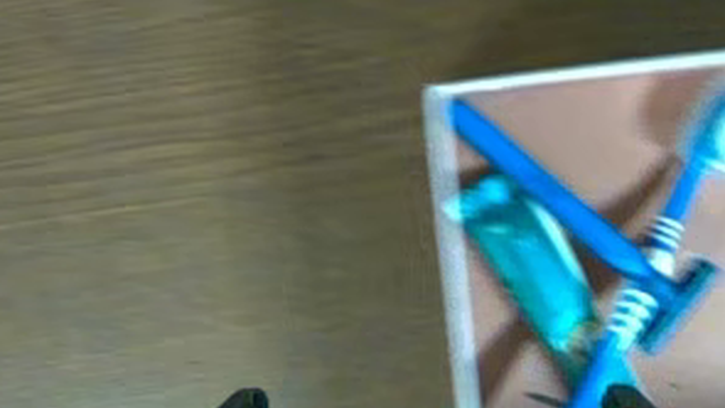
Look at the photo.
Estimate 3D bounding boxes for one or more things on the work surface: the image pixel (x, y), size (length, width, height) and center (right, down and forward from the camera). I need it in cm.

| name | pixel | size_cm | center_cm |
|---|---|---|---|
| teal plastic object | [534, 259] | [7.8, 2.9, 1.8] | [6.5, 2.4, 29.5] |

